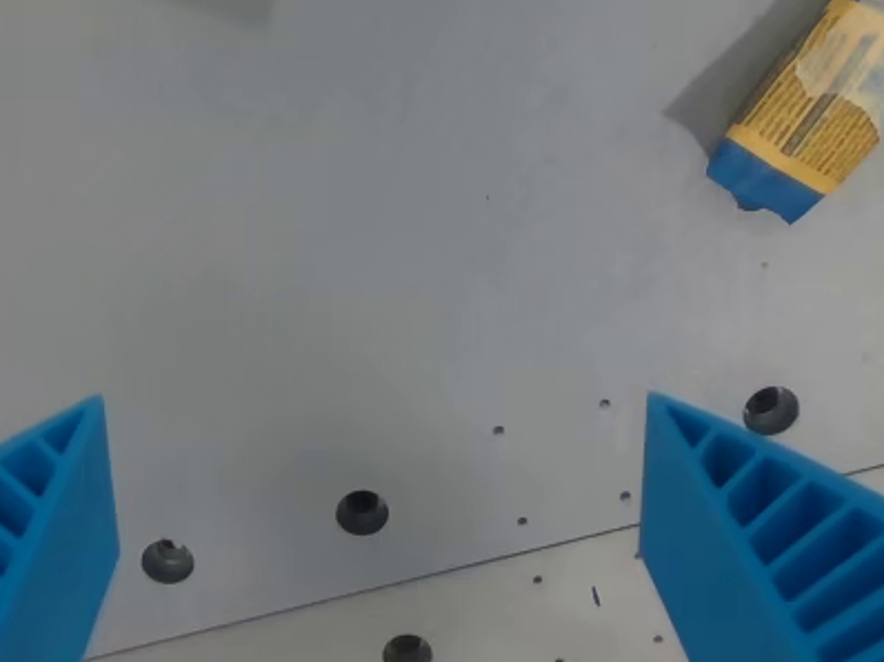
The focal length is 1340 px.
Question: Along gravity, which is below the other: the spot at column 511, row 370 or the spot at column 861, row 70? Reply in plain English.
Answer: It's the spot at column 511, row 370.

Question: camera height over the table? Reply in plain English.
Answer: The camera is at 40.4 cm.

